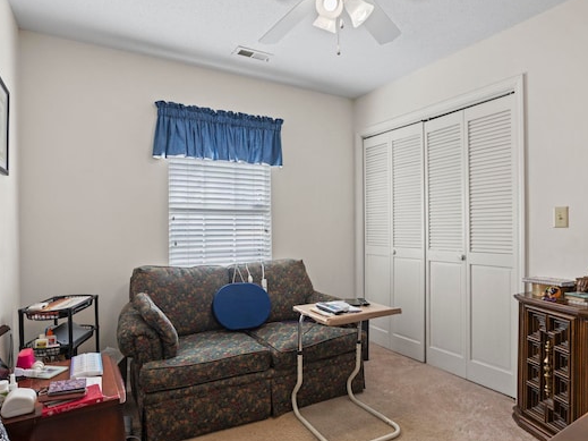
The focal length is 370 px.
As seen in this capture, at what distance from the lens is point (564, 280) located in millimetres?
2328

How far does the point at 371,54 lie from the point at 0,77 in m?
2.54

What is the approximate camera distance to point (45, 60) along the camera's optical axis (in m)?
2.76

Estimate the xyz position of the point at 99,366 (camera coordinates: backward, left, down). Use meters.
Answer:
(-1.77, 0.93, 0.69)

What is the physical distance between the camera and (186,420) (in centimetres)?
216

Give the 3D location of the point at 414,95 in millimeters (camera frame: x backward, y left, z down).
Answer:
(-3475, -1105, -1145)

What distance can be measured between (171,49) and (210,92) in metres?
0.49

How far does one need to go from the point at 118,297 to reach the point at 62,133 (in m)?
1.31

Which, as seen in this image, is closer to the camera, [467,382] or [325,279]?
[467,382]

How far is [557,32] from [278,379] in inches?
114

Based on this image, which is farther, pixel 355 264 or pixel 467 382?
pixel 355 264

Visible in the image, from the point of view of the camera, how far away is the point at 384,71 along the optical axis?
347cm

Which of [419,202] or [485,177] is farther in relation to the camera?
[419,202]

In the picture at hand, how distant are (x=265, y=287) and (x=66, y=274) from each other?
60.0 inches

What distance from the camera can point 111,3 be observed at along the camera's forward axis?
2395 millimetres

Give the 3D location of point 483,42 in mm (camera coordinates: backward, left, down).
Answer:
(-2894, -1445, -1357)

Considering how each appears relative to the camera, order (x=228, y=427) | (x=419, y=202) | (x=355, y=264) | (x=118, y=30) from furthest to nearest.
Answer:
(x=355, y=264)
(x=419, y=202)
(x=118, y=30)
(x=228, y=427)

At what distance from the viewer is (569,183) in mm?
2391

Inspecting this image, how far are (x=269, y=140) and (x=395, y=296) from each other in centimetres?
197

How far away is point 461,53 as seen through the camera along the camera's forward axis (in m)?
3.05

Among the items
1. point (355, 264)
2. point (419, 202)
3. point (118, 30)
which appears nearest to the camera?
point (118, 30)

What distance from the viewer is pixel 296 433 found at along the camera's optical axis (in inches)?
88.1

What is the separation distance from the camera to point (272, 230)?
12.1ft
